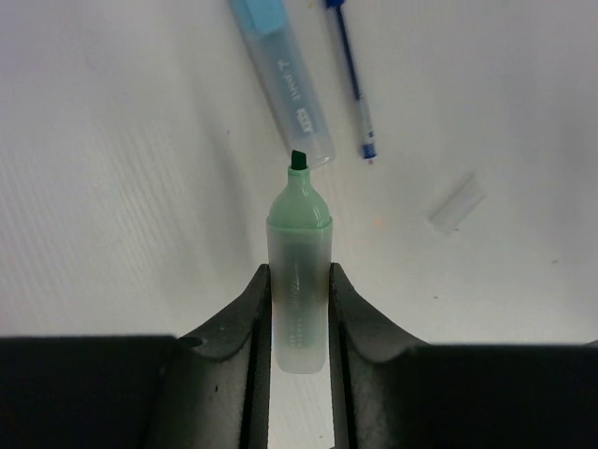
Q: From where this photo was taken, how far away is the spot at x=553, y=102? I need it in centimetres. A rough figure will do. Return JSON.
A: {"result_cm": 25}
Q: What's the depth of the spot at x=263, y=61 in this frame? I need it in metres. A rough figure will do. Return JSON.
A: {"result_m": 0.19}
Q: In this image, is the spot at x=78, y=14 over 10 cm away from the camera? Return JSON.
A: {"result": true}
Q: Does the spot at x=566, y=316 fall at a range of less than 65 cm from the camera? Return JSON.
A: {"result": true}
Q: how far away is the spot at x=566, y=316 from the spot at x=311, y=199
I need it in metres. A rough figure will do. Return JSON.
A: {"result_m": 0.30}
